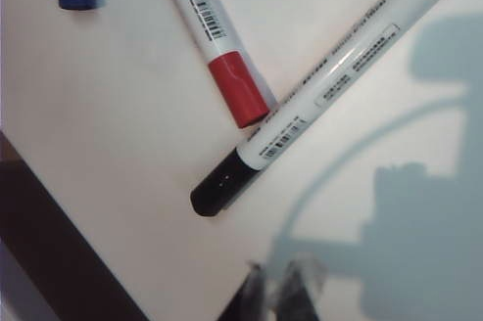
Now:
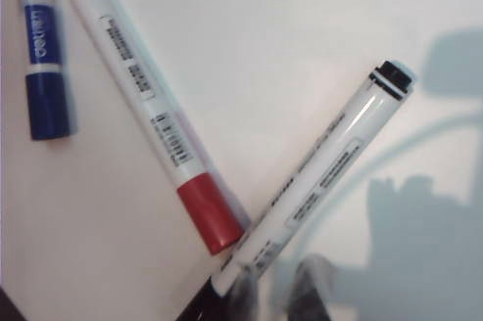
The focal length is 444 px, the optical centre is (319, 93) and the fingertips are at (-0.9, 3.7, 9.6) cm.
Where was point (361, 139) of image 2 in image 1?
[398, 26]
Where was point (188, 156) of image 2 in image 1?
[221, 32]
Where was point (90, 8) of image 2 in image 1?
out of view
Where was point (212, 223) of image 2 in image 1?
[241, 98]
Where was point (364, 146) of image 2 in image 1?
[401, 34]
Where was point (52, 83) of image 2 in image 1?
out of view
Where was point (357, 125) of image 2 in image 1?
[396, 12]
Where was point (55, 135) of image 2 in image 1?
[83, 5]
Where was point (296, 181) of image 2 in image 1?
[329, 62]
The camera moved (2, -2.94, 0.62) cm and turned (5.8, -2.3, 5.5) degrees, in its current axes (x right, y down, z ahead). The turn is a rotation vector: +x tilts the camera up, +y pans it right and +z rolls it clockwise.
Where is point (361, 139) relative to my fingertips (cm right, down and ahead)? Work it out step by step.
Same point in image 1: (398, 26)
Lens distortion: small
Without the rotation = (398, 26) rotated by (-5.8, 2.3, -5.5) degrees = (411, 63)
Disparity in y = 63 - 139 = -76 px
Pixels from centre = 63 - 93 = -30 px
Depth = (focal length × move down - pixels from centre × move ahead) / disparity = (444 × (-2.94) - (-30) × 0.62) / (-76) = (-1305.36 - (-18.6)) / (-76) = -1286.76 / (-76) = 16.9 cm
Right of the camera = (x - centre x) × depth / focal length = (361 - 319) × 16.9 / 444 = 1.6 cm
Down from the camera = (y - centre y) × depth / focal length = (139 - 93) × 16.9 / 444 = 1.8 cm
From the fingertips = (right, down, depth) - fingertips = (1.6, 1.8, 16.9) - (-0.9, 3.7, 9.6) = (2.5, -1.9, 7.3) cm
Between the fingers? no
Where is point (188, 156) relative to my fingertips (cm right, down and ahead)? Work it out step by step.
Same point in image 1: (221, 32)
Lens distortion: small
Without the rotation = (221, 32) rotated by (-5.8, 2.3, -5.5) degrees = (237, 86)
Disparity in y = 86 - 156 = -70 px
Pixels from centre = 86 - 93 = -7 px
Depth = (focal length × move down - pixels from centre × move ahead) / disparity = (444 × (-2.94) - (-7) × 0.62) / (-70) = (-1305.36 - (-4.34)) / (-70) = -1301.02 / (-70) = 18.6 cm
Right of the camera = (x - centre x) × depth / focal length = (188 - 319) × 18.6 / 444 = -5.5 cm
Down from the camera = (y - centre y) × depth / focal length = (156 - 93) × 18.6 / 444 = 2.6 cm
From the fingertips = (right, down, depth) - fingertips = (-5.5, 2.6, 18.6) - (-0.9, 3.7, 9.6) = (-4.6, -1.1, 9.0) cm
Between the fingers? no
